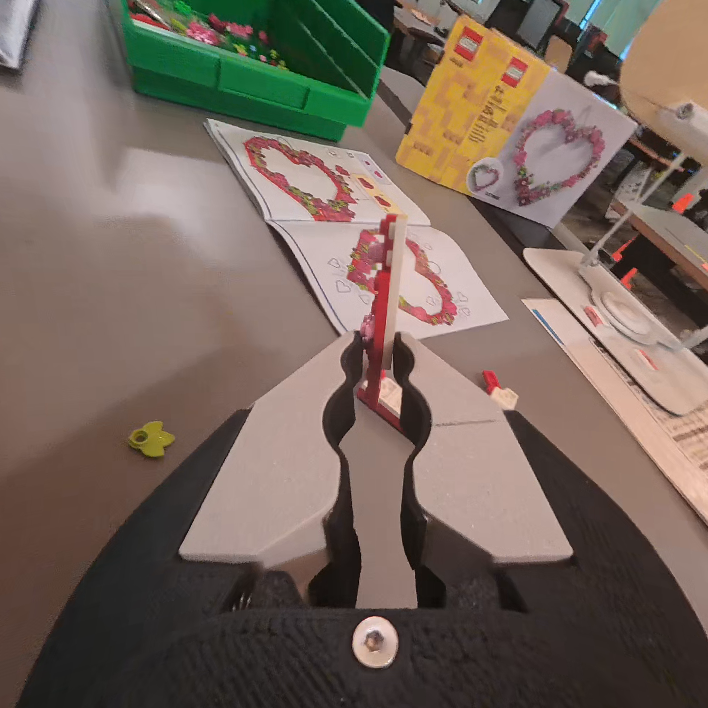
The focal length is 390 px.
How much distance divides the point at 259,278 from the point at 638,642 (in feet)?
0.773

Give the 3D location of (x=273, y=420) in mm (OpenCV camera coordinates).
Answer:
(-19, 16, 94)

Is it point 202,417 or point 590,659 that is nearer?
point 590,659

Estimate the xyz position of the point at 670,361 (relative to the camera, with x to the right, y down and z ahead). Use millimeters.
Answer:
(333, 8, 389)

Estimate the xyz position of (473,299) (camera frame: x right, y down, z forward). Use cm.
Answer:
(10.1, -4.5, 32.4)

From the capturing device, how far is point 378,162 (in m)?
0.438

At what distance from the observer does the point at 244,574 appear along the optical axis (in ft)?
0.204

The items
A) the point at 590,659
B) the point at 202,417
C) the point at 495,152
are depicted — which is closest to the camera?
the point at 590,659

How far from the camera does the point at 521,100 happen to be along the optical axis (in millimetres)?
405

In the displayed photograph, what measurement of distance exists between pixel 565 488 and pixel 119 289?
21.1 cm

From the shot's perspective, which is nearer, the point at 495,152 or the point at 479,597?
the point at 479,597

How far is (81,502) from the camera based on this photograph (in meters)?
0.138

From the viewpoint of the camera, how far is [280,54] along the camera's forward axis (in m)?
0.524

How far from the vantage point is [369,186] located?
1.271 feet

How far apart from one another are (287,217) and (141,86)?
0.531ft

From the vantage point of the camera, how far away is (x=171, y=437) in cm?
16.1

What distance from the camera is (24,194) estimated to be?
221 millimetres

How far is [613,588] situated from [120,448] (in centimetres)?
16.2

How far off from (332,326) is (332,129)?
0.885ft

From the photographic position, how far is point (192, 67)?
0.317 meters

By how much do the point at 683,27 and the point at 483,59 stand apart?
15.9 cm

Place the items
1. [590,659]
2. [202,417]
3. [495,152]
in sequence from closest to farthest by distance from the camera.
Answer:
[590,659], [202,417], [495,152]

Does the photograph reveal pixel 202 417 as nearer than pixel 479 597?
No
